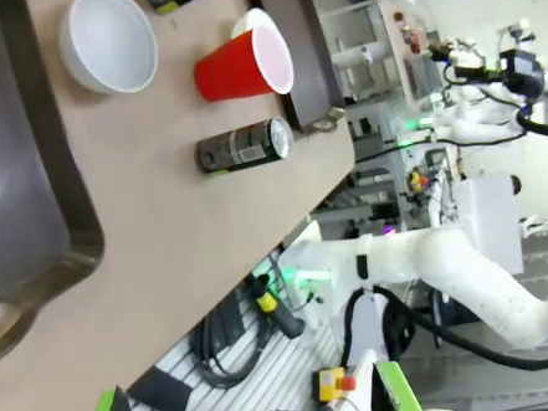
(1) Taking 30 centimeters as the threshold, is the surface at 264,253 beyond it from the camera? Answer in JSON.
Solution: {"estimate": true}
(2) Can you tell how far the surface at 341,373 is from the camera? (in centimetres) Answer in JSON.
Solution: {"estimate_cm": 109.1}
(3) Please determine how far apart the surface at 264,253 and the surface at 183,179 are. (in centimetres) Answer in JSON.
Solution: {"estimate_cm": 20.1}
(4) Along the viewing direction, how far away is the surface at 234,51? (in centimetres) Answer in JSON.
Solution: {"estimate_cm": 53.2}
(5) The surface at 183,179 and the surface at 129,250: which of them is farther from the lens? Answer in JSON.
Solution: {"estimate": "surface at 183,179"}
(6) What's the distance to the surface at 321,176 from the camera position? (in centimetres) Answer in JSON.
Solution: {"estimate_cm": 91.8}
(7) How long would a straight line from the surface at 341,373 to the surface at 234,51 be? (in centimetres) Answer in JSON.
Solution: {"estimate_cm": 86.1}
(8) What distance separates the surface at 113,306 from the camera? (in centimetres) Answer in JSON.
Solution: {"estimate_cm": 40.8}
